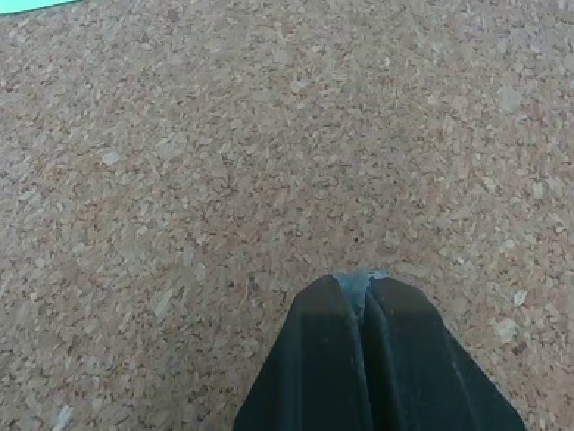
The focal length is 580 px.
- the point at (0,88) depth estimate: 5.4 inches
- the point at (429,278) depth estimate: 4.2 inches
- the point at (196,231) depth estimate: 4.5 inches
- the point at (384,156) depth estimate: 4.8 inches
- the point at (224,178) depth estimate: 4.8 inches
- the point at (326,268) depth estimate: 4.3 inches
